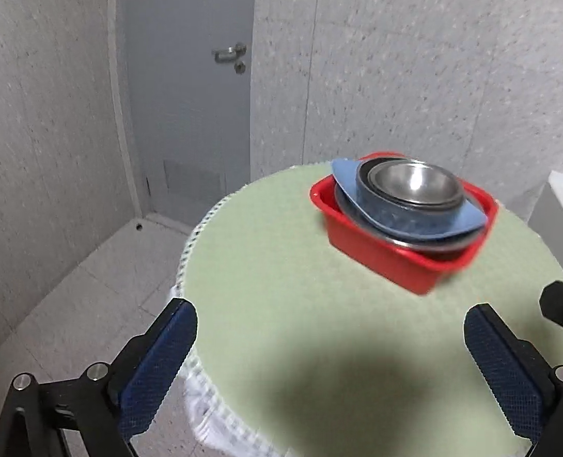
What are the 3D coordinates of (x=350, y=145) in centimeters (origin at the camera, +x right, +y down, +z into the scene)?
(28.5, -34.4, 128.2)

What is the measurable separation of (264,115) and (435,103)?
0.742 meters

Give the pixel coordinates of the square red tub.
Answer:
(411, 265)

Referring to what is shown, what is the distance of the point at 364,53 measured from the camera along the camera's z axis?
103.7cm

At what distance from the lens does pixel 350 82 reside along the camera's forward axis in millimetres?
1129

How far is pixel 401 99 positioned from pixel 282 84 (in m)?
0.499

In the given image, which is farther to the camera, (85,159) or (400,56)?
(85,159)

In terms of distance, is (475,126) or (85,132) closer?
(475,126)

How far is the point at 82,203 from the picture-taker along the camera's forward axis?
168.3 centimetres

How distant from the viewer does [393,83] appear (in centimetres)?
105.8

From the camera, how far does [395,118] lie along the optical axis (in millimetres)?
1134

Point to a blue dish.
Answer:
(470, 219)

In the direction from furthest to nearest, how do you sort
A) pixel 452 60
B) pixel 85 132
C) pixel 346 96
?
pixel 85 132 > pixel 346 96 > pixel 452 60

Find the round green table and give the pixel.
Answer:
(277, 265)

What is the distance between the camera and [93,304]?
1594 mm

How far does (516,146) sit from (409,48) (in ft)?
1.843

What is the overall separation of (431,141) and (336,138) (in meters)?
0.394

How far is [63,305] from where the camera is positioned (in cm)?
154.2

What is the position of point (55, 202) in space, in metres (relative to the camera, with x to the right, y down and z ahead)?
(-1.283, -0.119, 1.465)

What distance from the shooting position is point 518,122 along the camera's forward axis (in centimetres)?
90.4
